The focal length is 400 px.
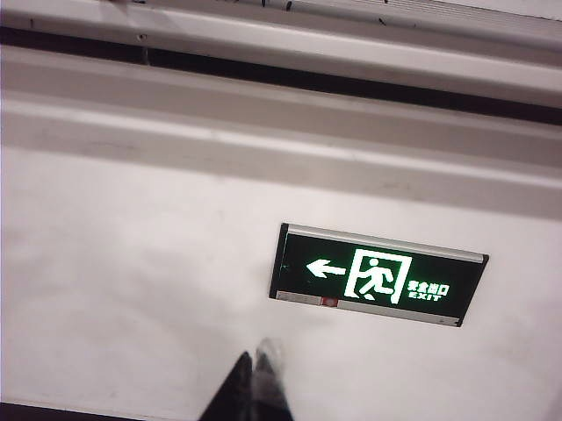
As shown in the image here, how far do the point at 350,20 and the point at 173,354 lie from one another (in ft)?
1.361

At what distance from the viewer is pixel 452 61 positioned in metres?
0.270

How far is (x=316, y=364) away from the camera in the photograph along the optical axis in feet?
1.608

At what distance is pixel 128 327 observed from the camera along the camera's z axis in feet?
1.559

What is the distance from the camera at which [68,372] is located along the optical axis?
0.500 meters

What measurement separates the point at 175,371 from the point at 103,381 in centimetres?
9.5

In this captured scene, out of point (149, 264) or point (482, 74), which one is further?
point (149, 264)

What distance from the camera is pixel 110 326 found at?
476 mm

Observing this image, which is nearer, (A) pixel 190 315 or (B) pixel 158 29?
(B) pixel 158 29

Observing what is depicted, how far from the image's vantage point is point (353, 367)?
49.0 cm

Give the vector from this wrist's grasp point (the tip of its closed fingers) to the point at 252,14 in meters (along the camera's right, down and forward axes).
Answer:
(-0.014, -0.172, 0.181)

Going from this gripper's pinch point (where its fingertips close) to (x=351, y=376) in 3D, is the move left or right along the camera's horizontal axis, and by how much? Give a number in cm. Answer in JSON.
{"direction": "right", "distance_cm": 9.0}

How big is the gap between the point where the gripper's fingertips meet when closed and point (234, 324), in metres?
0.392

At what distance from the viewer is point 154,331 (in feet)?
1.564

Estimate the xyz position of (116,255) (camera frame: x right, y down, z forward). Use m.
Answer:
(-0.186, 0.051, 0.440)

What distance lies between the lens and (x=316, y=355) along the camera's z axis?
1.589 feet

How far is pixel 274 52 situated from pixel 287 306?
0.948 feet

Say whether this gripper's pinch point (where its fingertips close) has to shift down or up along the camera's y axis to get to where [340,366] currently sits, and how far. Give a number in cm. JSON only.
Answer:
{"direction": "down", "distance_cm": 15.5}

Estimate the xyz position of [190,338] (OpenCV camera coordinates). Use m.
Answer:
(-0.115, 0.155, 0.480)

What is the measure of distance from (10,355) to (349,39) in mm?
530

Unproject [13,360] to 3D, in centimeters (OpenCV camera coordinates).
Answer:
(-33.7, 18.8, 49.3)

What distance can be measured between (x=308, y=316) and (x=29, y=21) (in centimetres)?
37.4

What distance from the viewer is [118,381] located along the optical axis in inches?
19.90

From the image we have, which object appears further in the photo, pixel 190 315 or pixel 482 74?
pixel 190 315

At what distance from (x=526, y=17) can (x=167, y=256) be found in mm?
394
